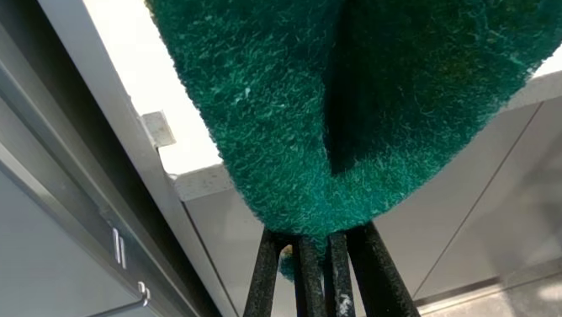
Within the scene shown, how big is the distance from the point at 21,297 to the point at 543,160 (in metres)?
0.551

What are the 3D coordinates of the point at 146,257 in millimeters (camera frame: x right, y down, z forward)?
(-109, 80, 437)

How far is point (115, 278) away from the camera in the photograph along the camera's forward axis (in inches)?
14.02

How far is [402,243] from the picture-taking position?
0.717 metres

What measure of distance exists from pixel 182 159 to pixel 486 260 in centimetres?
67.1

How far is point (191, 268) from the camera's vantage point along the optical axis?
602 millimetres

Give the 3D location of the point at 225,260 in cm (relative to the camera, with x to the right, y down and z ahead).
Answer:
(-5.8, 10.6, 56.0)

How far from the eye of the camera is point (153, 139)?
1.233 feet

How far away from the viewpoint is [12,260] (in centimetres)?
29.8

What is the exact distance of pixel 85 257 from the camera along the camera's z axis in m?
0.320

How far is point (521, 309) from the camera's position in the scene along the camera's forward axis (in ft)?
3.615

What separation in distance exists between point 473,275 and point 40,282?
799mm

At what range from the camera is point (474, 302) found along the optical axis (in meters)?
1.118

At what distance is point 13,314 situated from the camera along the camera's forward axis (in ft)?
1.183

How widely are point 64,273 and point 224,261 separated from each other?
0.245 meters

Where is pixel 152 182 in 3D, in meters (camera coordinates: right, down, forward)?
(-0.096, 0.018, 0.408)

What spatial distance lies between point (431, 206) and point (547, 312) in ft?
2.096
